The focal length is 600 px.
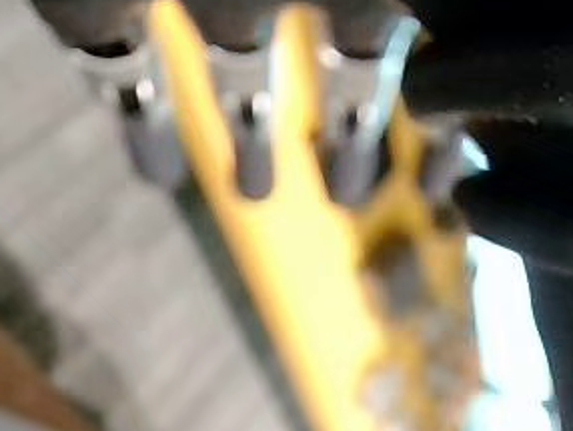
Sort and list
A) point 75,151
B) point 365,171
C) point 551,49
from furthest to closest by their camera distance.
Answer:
1. point 75,151
2. point 365,171
3. point 551,49

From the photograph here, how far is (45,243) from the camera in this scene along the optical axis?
2.278 ft

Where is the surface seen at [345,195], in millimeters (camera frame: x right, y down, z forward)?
(15, -5, 155)

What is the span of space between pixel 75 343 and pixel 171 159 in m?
0.657

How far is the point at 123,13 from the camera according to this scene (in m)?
0.102

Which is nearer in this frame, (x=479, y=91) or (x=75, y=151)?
(x=479, y=91)

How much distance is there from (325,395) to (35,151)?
46.7 centimetres

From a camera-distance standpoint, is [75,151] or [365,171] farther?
[75,151]

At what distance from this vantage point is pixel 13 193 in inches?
25.90

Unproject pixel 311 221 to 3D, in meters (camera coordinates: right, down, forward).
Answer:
(0.031, 0.008, 0.711)

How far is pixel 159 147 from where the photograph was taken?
148 mm

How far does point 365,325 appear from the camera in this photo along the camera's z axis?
829 mm

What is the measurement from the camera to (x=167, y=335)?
845 millimetres

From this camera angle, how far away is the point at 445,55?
2.66 inches

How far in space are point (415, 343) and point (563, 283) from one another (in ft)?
2.952

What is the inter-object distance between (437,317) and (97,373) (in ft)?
1.761

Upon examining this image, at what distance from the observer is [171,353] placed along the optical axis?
0.858 m

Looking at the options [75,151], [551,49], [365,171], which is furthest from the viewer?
[75,151]

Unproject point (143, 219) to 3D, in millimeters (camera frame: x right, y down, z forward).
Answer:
(-183, 6, 786)

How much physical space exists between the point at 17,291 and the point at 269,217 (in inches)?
11.77

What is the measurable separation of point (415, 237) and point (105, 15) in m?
0.796

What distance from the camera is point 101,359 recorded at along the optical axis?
77.2 cm
